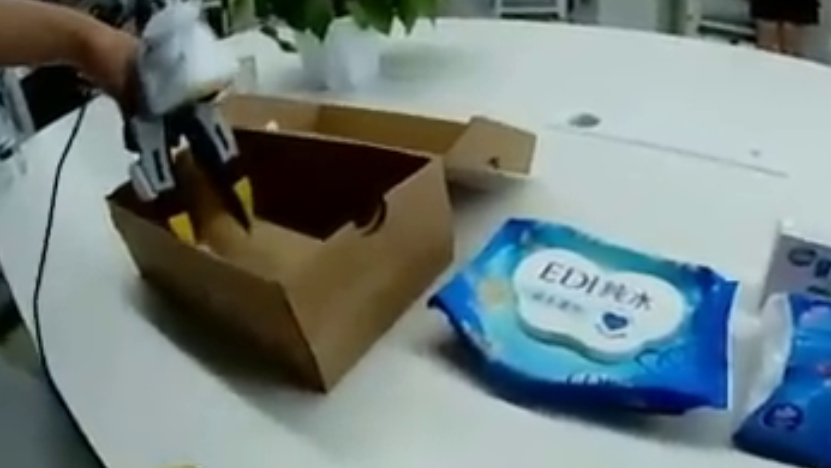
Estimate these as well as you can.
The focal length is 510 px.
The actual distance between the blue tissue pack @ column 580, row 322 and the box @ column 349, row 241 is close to 14 cm.
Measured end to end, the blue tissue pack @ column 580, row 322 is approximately 18 cm.
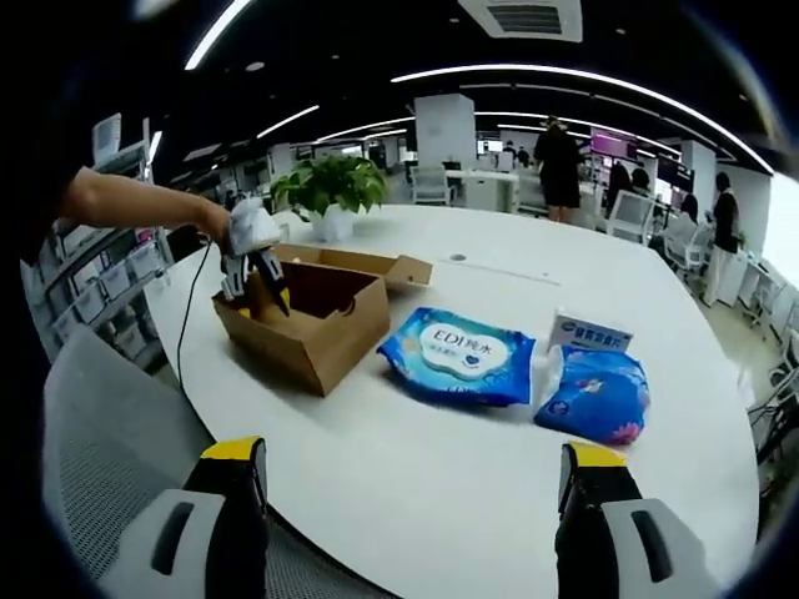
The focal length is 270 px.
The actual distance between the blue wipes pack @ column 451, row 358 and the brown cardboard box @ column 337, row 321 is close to 14 cm.
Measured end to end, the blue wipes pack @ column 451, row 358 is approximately 18 cm.
